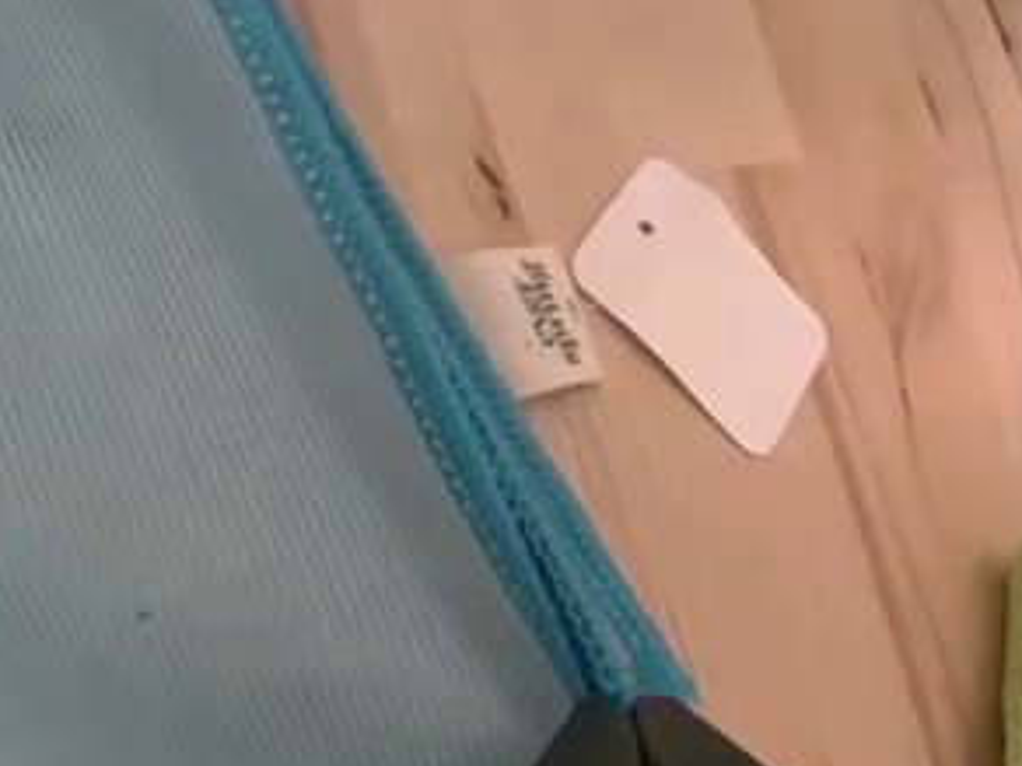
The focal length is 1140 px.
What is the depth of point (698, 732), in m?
0.096
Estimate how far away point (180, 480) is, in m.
0.148
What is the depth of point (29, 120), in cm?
14.8
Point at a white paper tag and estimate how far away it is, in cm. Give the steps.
Pixel: (673, 267)
Edges: (613, 205), (803, 395)
Apparent span = √((803 - 613)² + (395 - 205)²) = 269 px
Physical span ≈ 4.9 cm
Depth = focal length · physical span / apparent span = 1140 · 4.9 / 269 = 20.8 cm
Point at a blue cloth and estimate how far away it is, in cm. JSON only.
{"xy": [1, 599], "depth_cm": 13.5}
